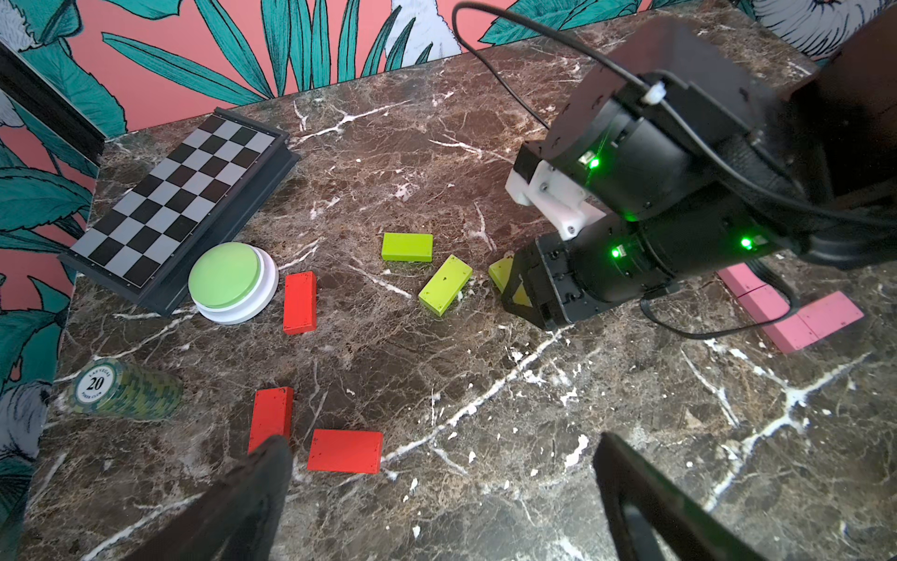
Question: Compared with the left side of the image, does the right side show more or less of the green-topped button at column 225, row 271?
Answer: less

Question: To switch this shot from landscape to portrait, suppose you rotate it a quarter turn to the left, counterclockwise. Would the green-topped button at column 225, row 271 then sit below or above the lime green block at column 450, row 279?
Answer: below

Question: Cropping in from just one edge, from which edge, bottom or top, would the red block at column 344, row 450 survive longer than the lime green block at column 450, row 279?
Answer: top

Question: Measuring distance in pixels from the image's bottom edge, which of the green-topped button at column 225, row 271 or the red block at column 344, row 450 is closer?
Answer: the red block

